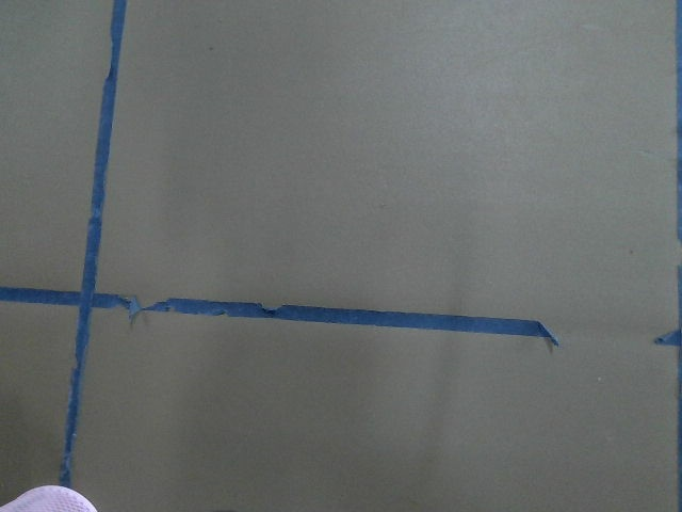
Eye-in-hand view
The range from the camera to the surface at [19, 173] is 0.36 m.
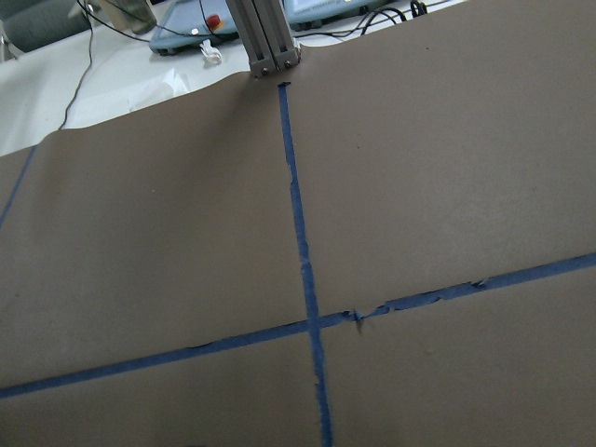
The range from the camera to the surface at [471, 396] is 0.28 m.
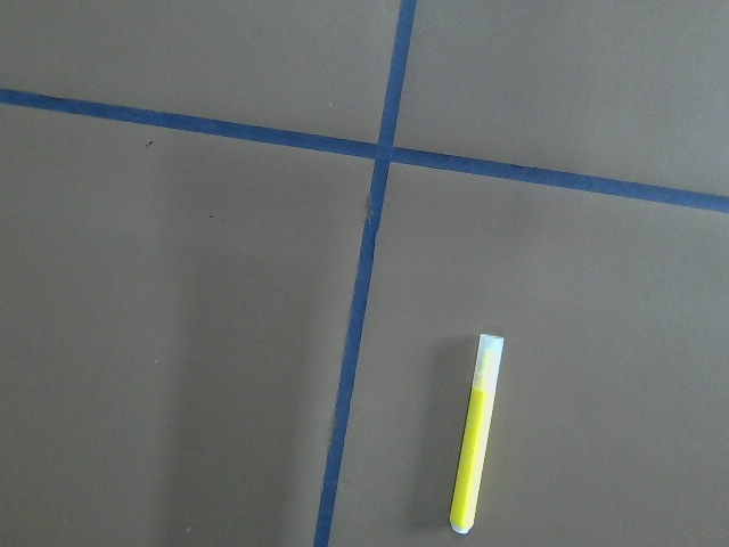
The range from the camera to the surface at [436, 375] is 0.36 m.
